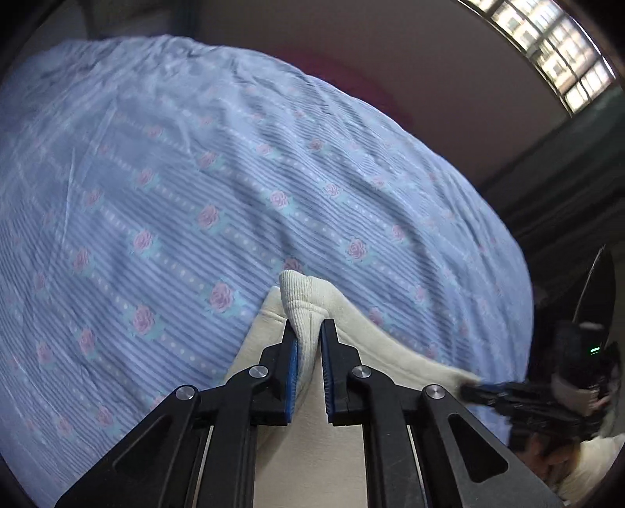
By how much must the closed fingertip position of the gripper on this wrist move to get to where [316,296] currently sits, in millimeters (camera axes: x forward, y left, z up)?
(9, -4, 17)

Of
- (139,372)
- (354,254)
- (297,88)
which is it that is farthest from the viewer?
(297,88)

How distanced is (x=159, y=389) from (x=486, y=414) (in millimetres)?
369

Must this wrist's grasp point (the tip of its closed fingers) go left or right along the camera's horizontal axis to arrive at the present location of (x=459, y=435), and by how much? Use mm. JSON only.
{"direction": "right", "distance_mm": 49}

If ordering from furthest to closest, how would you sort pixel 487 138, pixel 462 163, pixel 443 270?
1. pixel 462 163
2. pixel 487 138
3. pixel 443 270

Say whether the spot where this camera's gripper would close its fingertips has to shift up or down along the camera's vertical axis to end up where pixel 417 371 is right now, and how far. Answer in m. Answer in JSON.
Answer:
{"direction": "down", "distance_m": 0.059}

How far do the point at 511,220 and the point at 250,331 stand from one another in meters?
1.437

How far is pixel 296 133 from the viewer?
0.787 feet

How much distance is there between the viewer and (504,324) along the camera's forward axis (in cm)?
26.8

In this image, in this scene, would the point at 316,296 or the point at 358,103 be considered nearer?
the point at 316,296

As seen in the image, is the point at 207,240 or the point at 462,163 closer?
the point at 207,240

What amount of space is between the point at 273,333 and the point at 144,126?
260 mm

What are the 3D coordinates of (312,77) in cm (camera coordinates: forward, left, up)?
(30.5, -0.5, 30.8)

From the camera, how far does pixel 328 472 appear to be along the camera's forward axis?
14.2 cm

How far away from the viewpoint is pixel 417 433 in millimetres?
61

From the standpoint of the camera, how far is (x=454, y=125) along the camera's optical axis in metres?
0.872

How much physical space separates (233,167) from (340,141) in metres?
0.134

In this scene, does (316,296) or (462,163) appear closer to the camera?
(316,296)

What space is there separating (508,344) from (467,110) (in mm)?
1084

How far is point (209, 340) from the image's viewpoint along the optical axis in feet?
0.503

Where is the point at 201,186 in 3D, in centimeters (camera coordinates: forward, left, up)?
(18.8, 9.5, 7.0)

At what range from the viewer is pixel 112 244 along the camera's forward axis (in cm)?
14.8

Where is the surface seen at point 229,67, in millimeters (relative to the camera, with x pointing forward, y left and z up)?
(265, 126, 313)

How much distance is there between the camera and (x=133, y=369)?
12.8 cm

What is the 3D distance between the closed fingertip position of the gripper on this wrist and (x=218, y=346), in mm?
71

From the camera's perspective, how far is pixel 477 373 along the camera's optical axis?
0.221 m
